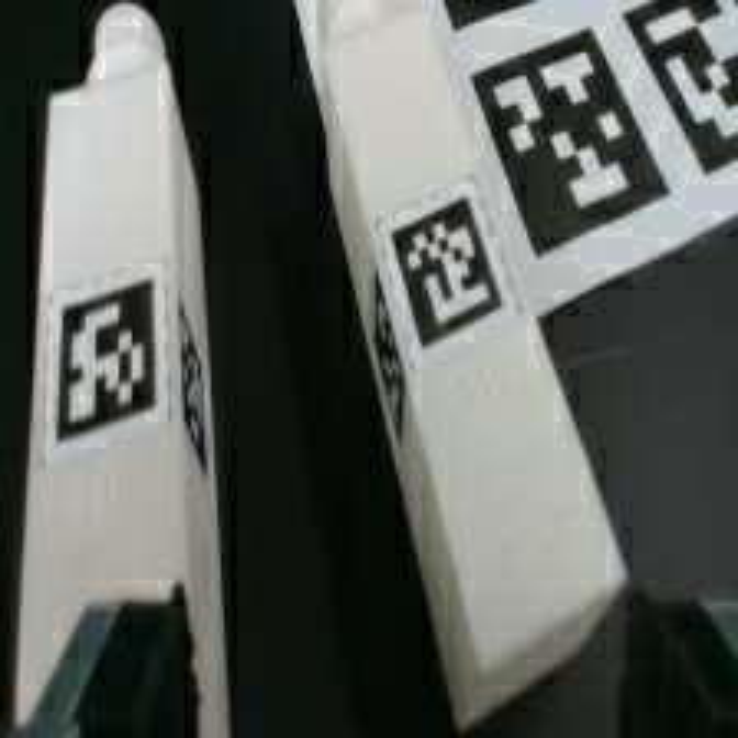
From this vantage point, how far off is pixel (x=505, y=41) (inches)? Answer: 7.4 in
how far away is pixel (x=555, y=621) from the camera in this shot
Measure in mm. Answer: 96 mm
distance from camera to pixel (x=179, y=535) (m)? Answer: 0.102 m
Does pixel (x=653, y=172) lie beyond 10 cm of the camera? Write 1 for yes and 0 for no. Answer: 1
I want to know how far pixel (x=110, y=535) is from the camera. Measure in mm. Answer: 101 mm
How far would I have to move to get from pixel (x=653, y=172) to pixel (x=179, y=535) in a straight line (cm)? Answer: 15.5 cm
